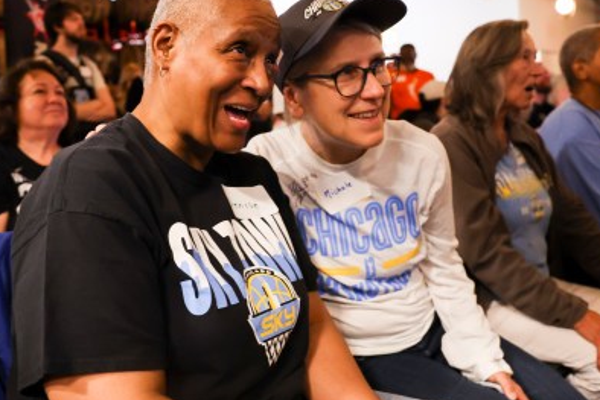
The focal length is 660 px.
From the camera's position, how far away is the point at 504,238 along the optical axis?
6.40 feet

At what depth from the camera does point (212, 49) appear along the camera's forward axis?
1.12 metres

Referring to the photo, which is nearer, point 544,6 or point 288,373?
point 288,373

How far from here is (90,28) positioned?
6.01 m

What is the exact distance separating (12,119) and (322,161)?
1.75m

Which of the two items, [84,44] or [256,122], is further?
[84,44]

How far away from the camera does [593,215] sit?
2.55 metres

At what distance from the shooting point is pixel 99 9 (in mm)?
5816

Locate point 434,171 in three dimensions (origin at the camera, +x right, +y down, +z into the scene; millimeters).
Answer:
(353, -75, 1719)

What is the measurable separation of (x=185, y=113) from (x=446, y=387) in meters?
0.92

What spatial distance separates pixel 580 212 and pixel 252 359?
1.69m

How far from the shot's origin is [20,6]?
4303mm

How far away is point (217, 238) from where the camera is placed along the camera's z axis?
1.12m

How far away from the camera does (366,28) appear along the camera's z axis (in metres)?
1.57

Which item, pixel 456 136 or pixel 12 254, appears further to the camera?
pixel 456 136

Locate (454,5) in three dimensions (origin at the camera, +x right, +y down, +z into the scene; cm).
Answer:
(277, -349, 1182)

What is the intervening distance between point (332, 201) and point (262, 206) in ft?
1.20

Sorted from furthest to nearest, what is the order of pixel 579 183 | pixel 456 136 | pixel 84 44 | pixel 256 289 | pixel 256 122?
pixel 84 44 > pixel 256 122 > pixel 579 183 > pixel 456 136 > pixel 256 289

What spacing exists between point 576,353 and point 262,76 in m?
1.28

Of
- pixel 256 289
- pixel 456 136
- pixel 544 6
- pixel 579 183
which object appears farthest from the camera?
pixel 544 6

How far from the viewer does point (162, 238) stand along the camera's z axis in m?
1.03

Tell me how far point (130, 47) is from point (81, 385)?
5.72m

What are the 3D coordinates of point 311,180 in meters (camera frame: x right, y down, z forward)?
(0.03, -0.05, 1.63)
